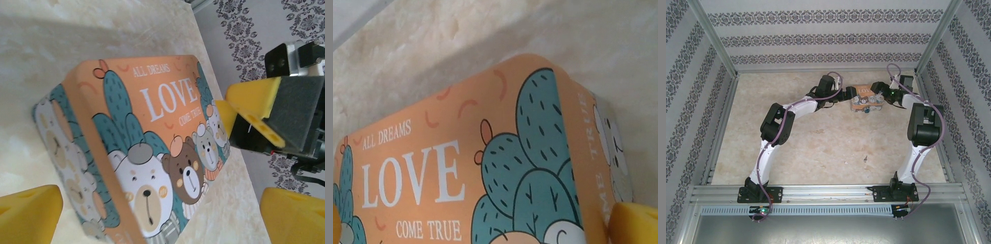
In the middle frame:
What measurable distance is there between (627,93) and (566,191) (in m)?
0.087

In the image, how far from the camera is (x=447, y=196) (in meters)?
0.111

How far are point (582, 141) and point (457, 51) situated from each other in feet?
0.537

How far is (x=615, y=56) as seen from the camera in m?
0.151

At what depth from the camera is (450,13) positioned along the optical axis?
244mm

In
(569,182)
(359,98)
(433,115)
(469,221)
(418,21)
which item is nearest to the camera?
(569,182)

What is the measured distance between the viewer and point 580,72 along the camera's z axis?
0.162 metres

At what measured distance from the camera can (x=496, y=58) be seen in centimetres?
20.3

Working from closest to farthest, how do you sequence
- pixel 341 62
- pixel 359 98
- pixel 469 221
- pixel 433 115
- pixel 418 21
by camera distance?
pixel 469 221
pixel 433 115
pixel 418 21
pixel 359 98
pixel 341 62

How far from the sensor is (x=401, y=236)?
126 millimetres

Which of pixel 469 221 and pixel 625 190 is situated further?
pixel 625 190

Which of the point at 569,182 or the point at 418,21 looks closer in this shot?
the point at 569,182

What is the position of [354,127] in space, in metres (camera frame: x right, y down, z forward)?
(-0.180, 0.007, 0.336)

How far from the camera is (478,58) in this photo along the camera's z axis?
8.45 inches

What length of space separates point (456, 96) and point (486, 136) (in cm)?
2.4

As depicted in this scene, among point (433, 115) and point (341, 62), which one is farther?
point (341, 62)

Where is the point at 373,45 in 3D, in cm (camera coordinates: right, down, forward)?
(-15.5, -9.7, 33.3)

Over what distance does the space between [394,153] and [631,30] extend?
0.140 meters

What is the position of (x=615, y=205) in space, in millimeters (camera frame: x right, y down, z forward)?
(40, 28, 96)

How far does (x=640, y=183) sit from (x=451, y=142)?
0.093 metres

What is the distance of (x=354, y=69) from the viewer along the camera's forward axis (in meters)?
0.360

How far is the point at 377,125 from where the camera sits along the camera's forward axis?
0.154m

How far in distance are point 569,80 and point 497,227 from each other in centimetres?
5.8
